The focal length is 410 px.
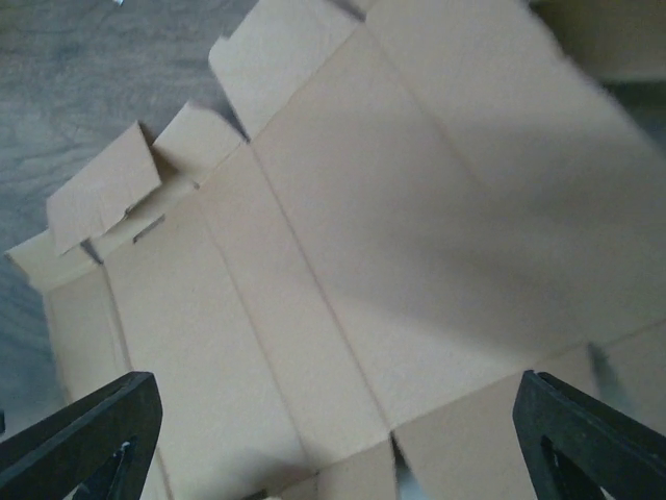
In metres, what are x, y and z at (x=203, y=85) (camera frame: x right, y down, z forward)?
(-0.087, -0.112, 0.275)

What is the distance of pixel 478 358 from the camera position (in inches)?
7.15

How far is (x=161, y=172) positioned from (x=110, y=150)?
35mm

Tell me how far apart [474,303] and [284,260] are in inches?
4.03

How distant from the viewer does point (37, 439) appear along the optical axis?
0.064m

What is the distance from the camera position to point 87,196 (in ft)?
0.861

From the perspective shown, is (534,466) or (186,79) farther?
(186,79)

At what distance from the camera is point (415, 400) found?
18.9 centimetres

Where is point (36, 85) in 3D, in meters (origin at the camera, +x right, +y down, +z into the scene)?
(-0.257, -0.143, 0.351)

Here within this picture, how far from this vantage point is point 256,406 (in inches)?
8.64

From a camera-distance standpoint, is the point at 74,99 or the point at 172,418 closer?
the point at 172,418

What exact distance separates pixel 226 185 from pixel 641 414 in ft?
0.766

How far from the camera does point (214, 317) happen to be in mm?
240

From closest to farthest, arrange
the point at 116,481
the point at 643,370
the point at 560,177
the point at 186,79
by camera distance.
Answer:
1. the point at 116,481
2. the point at 643,370
3. the point at 560,177
4. the point at 186,79

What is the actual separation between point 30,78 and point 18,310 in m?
0.206

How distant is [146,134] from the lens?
0.271 meters

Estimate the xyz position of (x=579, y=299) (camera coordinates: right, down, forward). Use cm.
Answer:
(10.5, 2.1, 17.0)

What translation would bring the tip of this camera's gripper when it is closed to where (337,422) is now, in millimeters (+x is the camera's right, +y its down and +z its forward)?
(2, 51, 106)

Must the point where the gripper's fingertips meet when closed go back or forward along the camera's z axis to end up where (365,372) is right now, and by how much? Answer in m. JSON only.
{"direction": "forward", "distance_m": 0.105}

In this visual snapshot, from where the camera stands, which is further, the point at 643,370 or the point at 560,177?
the point at 560,177

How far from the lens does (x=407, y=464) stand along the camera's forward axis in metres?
0.186

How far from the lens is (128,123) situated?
29.7 centimetres

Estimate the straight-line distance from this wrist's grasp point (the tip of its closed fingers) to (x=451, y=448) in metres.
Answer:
0.113

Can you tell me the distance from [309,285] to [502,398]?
107 millimetres

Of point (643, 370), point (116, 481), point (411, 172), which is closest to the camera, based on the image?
point (116, 481)

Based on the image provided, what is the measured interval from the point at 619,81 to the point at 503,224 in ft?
0.257

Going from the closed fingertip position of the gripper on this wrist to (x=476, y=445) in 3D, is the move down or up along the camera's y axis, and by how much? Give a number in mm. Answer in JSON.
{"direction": "down", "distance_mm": 51}
